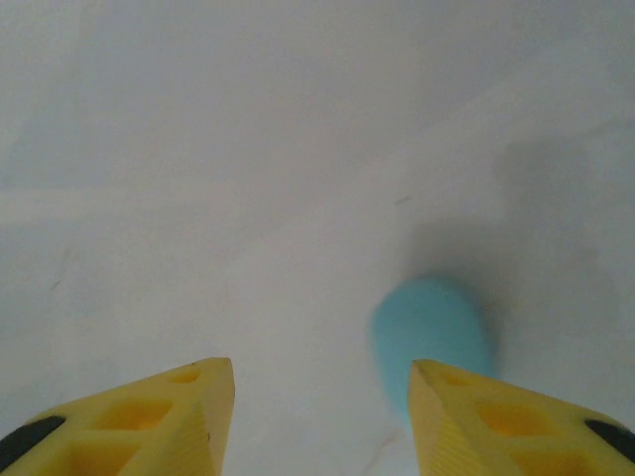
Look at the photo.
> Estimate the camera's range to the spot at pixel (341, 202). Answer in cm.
About 17cm.
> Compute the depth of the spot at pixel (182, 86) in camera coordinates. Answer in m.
About 0.21m.
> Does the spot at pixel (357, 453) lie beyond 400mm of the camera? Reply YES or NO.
NO.
